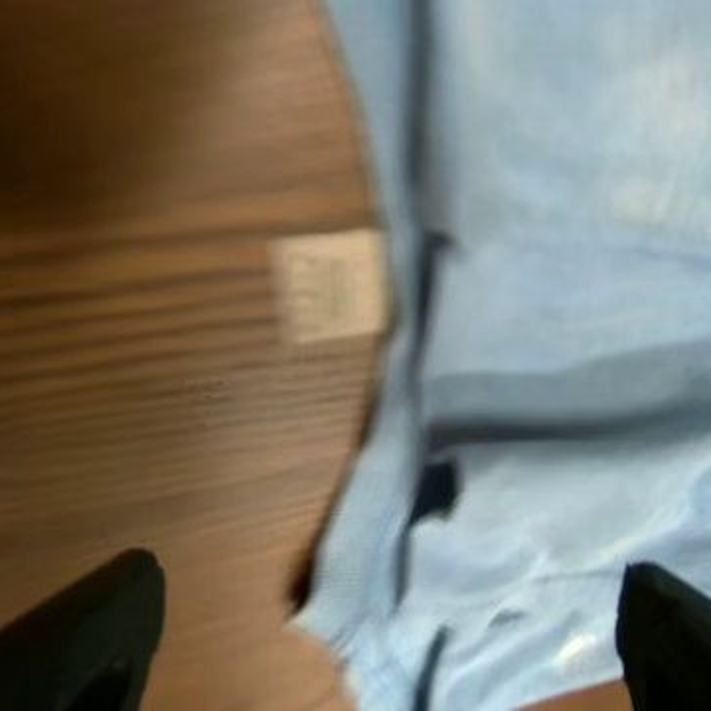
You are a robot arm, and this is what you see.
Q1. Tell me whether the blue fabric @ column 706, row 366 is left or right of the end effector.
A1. Right

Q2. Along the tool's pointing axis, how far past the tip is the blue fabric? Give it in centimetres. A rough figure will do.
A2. 11 centimeters

